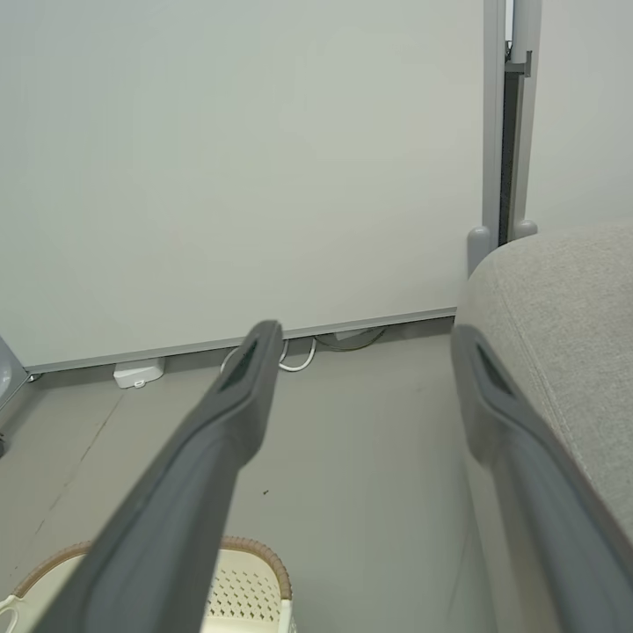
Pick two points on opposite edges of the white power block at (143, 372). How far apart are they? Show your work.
True span ≈ 9.8 cm
Opposite edges: (114, 377), (163, 370)
Span in pixels = √((163 - 114)² + (377 - 370)²) = 49 px
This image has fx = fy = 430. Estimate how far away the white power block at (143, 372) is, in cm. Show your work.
Depth = focal length × true span / span in pixels = 430 × 9.8 / 49 = 86.0 cm
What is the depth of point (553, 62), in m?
0.598
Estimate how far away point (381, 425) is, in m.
0.718
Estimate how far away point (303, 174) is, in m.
0.674
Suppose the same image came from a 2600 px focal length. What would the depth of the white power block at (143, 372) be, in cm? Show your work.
Depth = focal length × true span / span in pixels = 2600 × 9.8 / 49 = 520.0 cm
